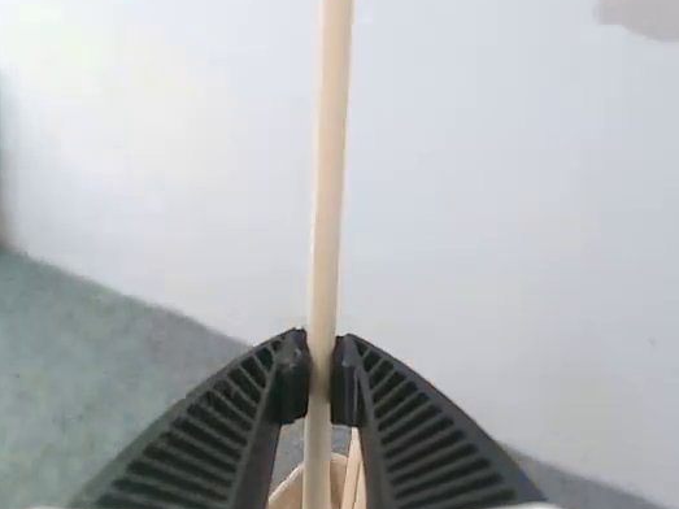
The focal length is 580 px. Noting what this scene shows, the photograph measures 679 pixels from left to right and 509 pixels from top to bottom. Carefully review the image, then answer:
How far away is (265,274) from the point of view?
538 mm

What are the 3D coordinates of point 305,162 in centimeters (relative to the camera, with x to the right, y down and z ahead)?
(-2.7, -7.3, 46.7)

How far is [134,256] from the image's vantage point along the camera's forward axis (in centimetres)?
59.0

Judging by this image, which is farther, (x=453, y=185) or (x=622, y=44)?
(x=453, y=185)

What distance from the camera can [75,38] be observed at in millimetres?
494

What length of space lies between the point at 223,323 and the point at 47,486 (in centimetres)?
19.3

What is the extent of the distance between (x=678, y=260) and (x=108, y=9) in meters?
0.467

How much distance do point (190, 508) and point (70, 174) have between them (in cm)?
55.5

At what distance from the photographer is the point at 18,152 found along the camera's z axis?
0.584 m

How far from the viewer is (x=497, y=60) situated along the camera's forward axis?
0.378m

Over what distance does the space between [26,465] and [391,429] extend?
0.393 m

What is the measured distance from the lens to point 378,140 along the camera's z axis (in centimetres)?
43.6

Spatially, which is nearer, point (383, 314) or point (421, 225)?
point (421, 225)

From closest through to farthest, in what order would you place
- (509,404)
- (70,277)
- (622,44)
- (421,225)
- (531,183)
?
(622,44) < (531,183) < (421,225) < (509,404) < (70,277)

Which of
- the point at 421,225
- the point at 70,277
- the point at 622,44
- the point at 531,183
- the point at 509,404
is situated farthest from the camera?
the point at 70,277

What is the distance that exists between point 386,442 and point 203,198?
454mm

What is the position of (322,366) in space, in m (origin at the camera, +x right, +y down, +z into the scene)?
(-0.003, 0.023, 0.122)

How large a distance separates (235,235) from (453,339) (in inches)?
8.38

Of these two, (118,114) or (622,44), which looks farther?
(118,114)

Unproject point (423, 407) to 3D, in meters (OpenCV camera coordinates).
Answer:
(0.014, 0.025, 0.098)

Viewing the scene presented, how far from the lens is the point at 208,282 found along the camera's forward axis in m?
0.569

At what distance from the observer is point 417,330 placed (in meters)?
0.503

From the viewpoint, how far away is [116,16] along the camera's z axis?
46.9 centimetres
